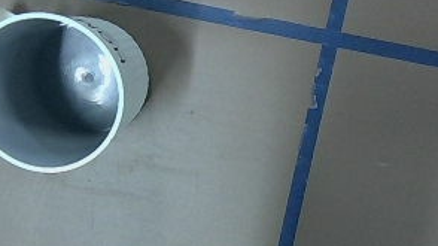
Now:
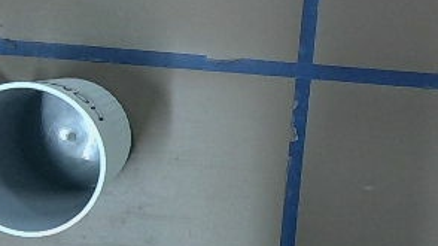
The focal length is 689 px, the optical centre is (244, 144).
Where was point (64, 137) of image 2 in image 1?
[80, 78]
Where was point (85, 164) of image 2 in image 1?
[97, 108]
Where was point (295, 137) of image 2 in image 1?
[314, 105]
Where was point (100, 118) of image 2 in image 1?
[122, 60]
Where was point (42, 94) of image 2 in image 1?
[64, 30]
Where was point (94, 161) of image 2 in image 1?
[108, 106]
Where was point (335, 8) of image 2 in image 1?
out of view
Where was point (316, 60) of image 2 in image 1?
[345, 28]
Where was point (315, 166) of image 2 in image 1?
[330, 136]
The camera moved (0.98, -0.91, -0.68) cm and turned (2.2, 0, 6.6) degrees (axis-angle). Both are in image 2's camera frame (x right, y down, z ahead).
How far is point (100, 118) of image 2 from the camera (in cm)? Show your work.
Same point in image 1: (122, 60)
Lens distortion: small
Corrected for the turn = (122, 60) rotated by (-2.2, 0, -6.6) degrees = (115, 101)
Disparity in y = 101 - 118 = -17 px
Pixels from centre = 101 - 144 = -43 px
Depth = (focal length * move down - pixels from centre * move ahead) / disparity = (689 * (-0.91) - (-43) * (-0.68)) / (-17) = (-626.99 - 29.24) / (-17) = -656.23 / (-17) = 38.6 cm
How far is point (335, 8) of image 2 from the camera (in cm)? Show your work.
Same point in image 1: out of view, so can't triangulate
Estimated depth ≈ 44.1 cm
